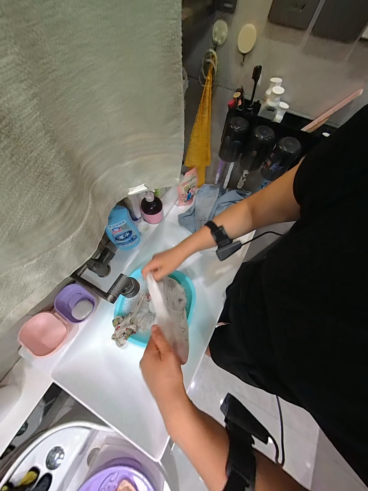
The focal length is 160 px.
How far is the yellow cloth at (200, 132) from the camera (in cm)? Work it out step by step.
Edge pixels: (212, 64), (187, 166)
Actual span ≈ 40.7 cm
Span in pixels = √((212 - 187)² + (166 - 64)²) = 105 px
Depth = focal length × actual span / span in pixels = 160 × 40.7 / 105 = 62.0 cm
